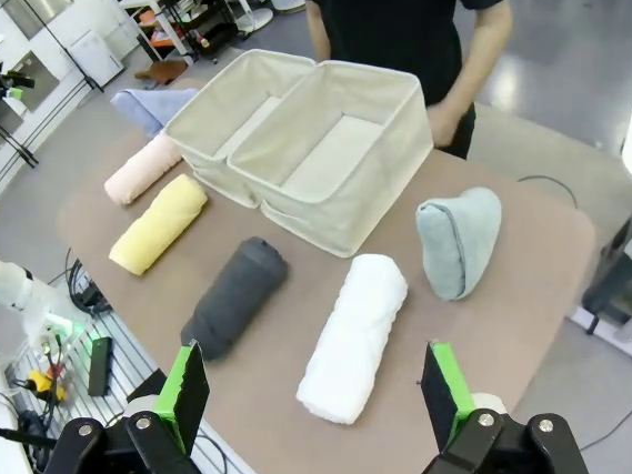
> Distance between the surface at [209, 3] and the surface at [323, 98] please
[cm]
Roughly 280.3 centimeters
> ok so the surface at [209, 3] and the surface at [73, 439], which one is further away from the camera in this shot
The surface at [209, 3]
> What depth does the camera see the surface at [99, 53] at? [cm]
Roughly 334.5 centimeters
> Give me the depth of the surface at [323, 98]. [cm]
Roughly 74.0 centimeters
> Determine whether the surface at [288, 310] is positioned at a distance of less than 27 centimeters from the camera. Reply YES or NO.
NO
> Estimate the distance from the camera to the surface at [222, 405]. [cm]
Roughly 56.6 centimeters
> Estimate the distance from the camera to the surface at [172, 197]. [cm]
Roughly 74.0 centimeters
